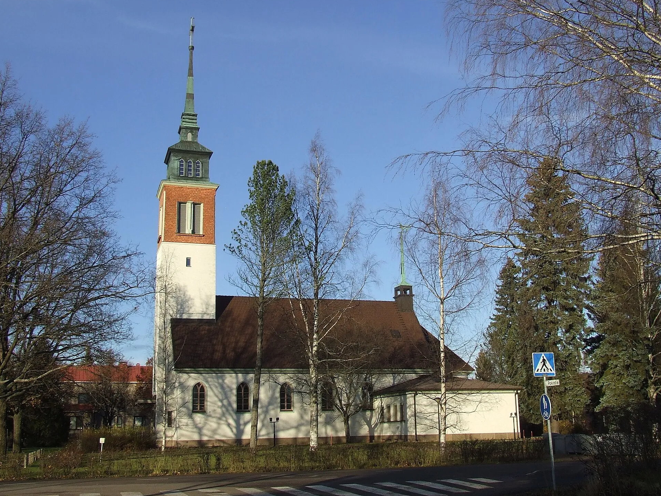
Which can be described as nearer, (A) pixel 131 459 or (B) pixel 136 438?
(A) pixel 131 459

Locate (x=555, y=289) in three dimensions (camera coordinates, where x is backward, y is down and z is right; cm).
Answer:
(-3678, 235, 1262)

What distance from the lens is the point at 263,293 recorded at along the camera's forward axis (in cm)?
3047

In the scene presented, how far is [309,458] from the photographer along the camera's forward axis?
81.3ft

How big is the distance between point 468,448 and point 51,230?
17371 millimetres

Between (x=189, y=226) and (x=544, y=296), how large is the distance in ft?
115

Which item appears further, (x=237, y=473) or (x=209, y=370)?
(x=209, y=370)

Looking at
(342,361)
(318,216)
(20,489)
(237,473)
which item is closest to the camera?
(20,489)

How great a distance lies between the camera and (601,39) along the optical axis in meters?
7.61

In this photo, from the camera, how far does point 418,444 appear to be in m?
27.1

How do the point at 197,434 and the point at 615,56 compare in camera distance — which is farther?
the point at 197,434

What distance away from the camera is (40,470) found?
2317cm

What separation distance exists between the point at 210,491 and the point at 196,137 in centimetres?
3592

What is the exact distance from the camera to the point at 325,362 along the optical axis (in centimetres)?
3862

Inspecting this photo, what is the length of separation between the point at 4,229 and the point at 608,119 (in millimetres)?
16200

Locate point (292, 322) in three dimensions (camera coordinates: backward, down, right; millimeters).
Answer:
(-37887, 4302, -2210)

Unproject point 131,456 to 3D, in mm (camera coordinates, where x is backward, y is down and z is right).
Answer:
(-29939, 9485, -9039)

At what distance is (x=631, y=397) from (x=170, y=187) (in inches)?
1303

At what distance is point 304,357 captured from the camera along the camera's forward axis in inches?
1628

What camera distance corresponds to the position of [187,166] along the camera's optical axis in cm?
4891

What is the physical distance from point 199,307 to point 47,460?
75.6ft

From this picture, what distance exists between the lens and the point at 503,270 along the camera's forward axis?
9235 mm

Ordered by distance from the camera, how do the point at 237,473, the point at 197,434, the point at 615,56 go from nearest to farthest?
1. the point at 615,56
2. the point at 237,473
3. the point at 197,434
